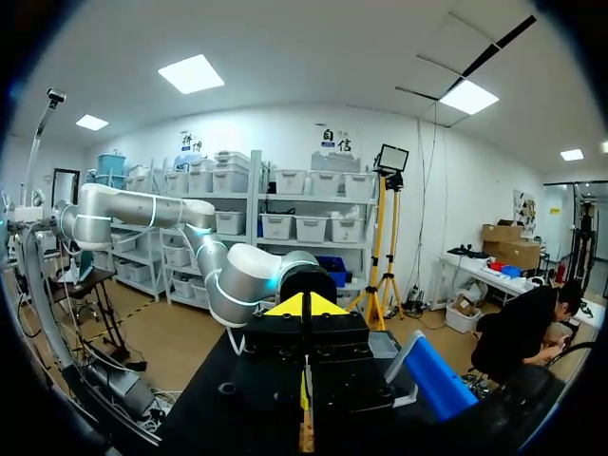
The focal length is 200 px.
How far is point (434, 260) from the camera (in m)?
2.352
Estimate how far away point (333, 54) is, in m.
1.305
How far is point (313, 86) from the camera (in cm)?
189.7
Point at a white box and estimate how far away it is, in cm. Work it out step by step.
Pixel: (309, 227)
Opposite edges: (297, 228), (325, 230)
Size in the image = √((325 − 297)² + (230 − 228)²) = 28 px
Actual size ≈ 25.0 cm
Depth = focal length × actual size / size in the image = 200 × 25.0 / 28 = 178.6 cm
